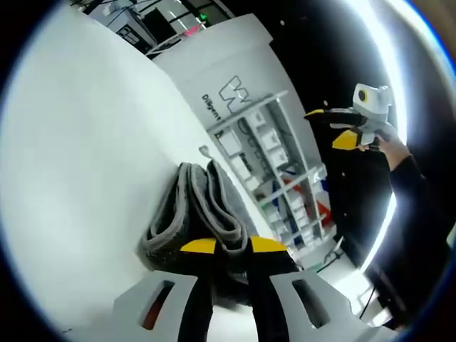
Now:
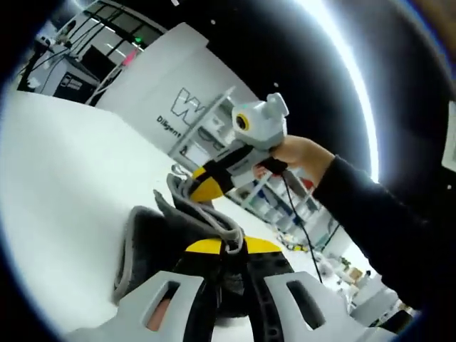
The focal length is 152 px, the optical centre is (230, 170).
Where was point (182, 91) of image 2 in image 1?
[234, 78]
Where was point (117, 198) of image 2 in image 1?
[162, 148]
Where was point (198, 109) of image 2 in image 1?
[244, 100]
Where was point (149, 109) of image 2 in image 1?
[199, 84]
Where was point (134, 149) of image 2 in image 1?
[181, 114]
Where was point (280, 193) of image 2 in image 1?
[293, 208]
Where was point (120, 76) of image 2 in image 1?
[179, 44]
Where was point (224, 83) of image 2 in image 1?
[276, 84]
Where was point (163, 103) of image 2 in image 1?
[213, 83]
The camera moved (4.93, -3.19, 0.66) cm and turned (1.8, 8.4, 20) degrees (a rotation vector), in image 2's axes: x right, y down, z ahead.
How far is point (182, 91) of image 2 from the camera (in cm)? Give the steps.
In image 1: (234, 78)
Lens distortion: too large to triangulate
Depth ≈ 246.4 cm
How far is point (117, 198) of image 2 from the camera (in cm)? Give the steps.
In image 1: (162, 148)
Lens distortion: too large to triangulate
Depth ≈ 20.7 cm
